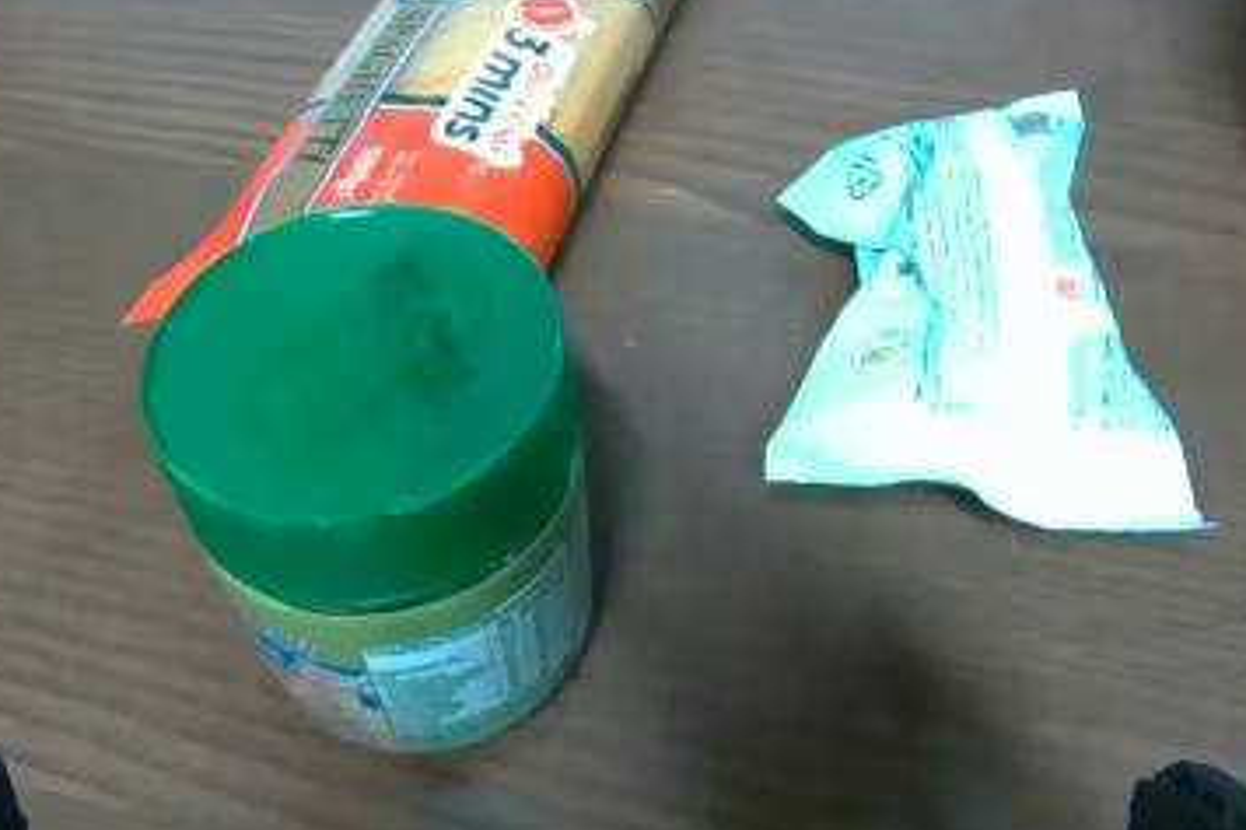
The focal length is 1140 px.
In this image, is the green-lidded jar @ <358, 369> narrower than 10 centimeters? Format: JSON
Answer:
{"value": true}
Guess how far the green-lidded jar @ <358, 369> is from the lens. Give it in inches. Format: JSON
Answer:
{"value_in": 6.7}
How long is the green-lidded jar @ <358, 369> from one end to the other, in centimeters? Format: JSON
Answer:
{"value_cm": 9.6}
